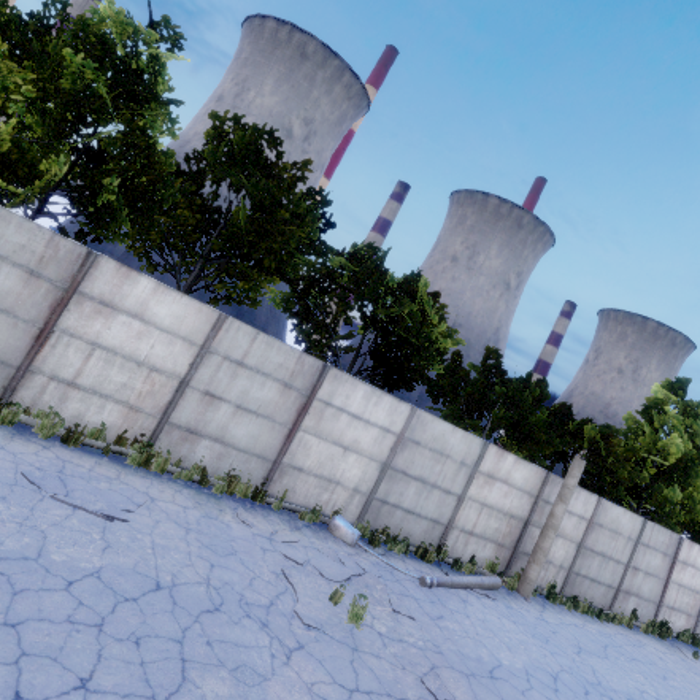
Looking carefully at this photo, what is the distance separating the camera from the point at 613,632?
1750cm

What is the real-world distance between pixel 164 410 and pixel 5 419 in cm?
297

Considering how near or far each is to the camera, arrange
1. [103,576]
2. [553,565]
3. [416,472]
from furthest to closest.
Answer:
1. [553,565]
2. [416,472]
3. [103,576]

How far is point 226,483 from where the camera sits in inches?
504

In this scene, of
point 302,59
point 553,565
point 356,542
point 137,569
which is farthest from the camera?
point 302,59

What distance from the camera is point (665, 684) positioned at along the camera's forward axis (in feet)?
49.1

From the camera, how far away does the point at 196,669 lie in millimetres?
7124

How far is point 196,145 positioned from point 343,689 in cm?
7839

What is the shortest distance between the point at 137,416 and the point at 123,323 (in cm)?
220

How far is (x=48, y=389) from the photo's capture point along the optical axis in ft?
38.9

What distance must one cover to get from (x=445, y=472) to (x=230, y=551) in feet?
24.8

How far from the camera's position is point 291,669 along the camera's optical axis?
797 centimetres

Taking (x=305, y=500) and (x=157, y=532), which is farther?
(x=305, y=500)

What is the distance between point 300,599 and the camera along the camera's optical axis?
9806 mm

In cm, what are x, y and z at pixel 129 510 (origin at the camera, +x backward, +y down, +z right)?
(-1003, 279, -389)

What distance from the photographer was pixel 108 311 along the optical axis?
11.9m

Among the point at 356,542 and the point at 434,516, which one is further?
the point at 434,516

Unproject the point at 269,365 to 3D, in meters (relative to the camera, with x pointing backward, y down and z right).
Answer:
(-13.40, 0.32, -2.00)

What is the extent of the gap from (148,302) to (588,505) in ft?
52.9

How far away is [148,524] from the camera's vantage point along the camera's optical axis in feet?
32.6

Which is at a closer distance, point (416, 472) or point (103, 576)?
point (103, 576)

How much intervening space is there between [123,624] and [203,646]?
3.57ft

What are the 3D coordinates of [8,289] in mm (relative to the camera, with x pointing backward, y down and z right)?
(-11127, -1327, -6911)
